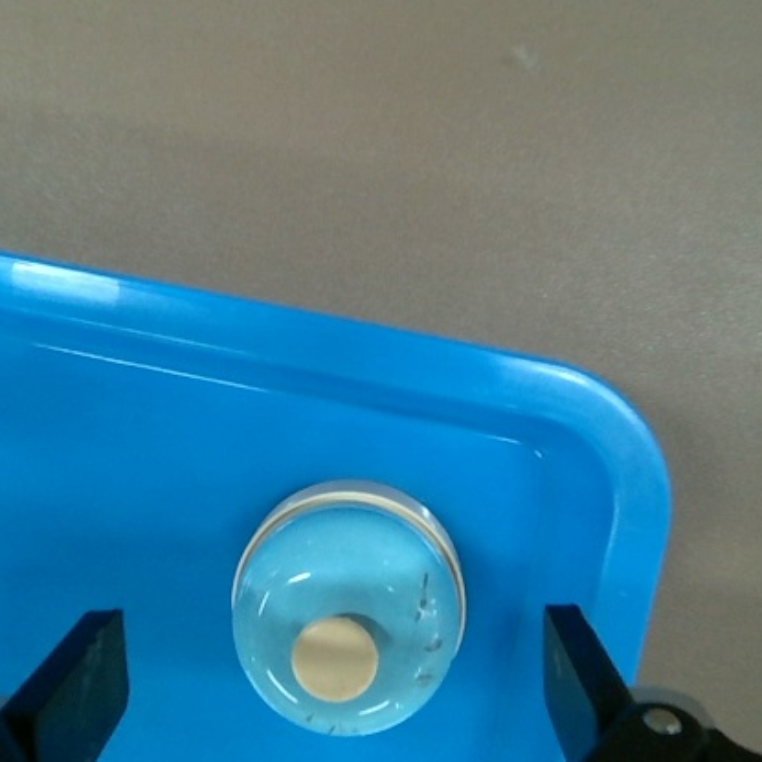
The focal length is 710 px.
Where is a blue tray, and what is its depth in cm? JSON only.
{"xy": [10, 469], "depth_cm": 20.7}
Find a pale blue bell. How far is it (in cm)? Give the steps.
Position in the image: (349, 605)
Opposite edges: (348, 480), (348, 735)
Span in the image = 735 - 480 = 255 px
Physical span ≈ 6.3 cm
Distance = focal length * physical span / span in the image = 710 * 6.3 / 255 = 17.5 cm
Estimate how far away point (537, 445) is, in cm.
19.5
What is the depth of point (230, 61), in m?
0.201
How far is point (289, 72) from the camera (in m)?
0.200
